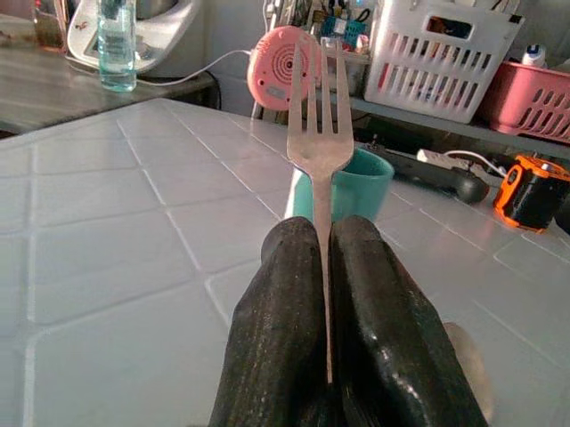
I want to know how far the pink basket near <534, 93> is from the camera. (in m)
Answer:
0.650
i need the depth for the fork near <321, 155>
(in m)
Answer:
0.123
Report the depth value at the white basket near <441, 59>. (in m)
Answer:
0.652
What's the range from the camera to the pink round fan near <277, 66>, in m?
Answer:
0.665
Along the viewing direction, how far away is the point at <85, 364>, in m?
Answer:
0.189
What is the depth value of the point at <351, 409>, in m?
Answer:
0.066
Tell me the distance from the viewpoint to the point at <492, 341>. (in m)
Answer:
0.274
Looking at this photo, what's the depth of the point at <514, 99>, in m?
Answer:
0.667
